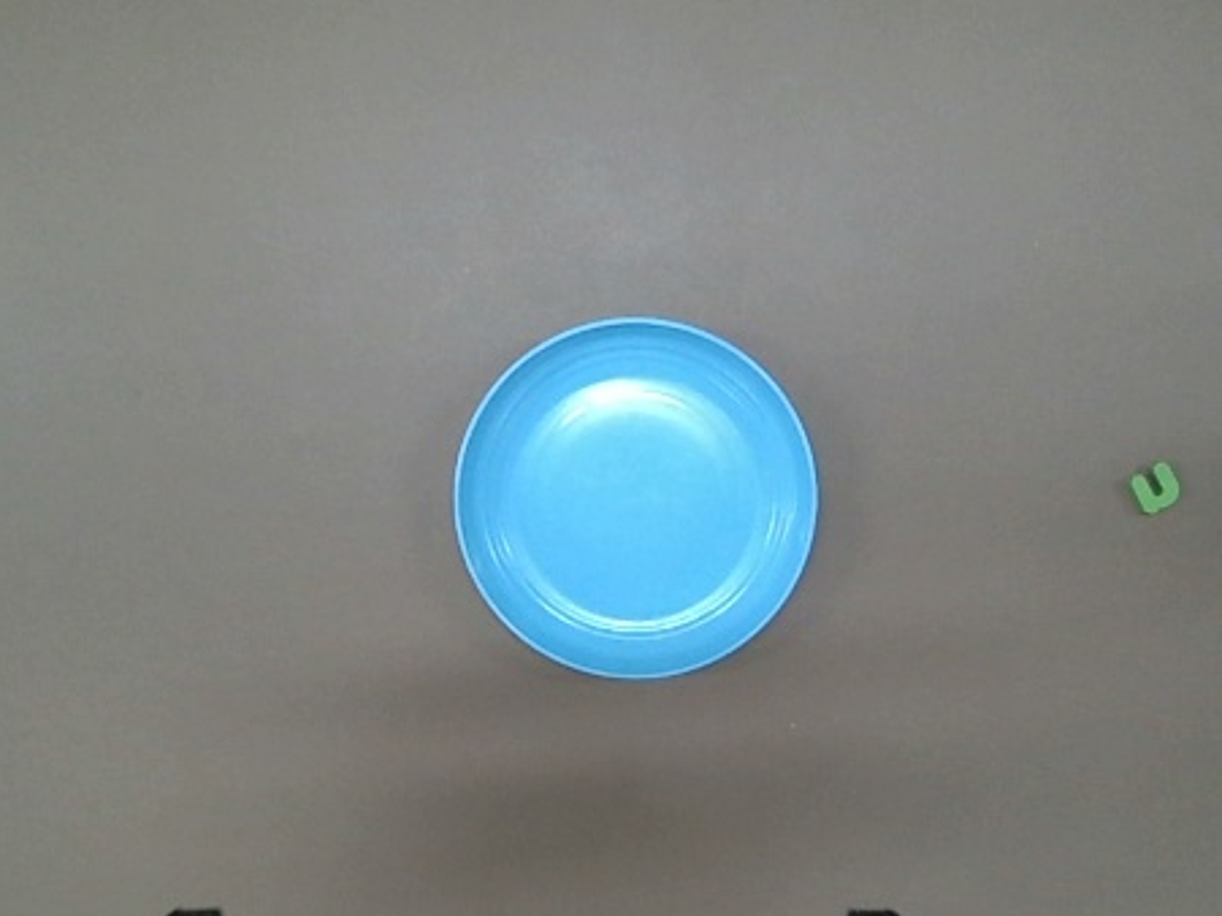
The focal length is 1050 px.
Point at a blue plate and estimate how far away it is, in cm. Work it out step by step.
Pixel: (635, 497)
Endpoints: (456, 500), (816, 500)
Span in the image = 816 - 456 = 360 px
Real span ≈ 19.7 cm
Distance = focal length * real span / span in the image = 1050 * 19.7 / 360 = 57.5 cm
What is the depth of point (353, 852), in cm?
62.6
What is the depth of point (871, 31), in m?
0.565
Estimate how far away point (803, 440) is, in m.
0.565
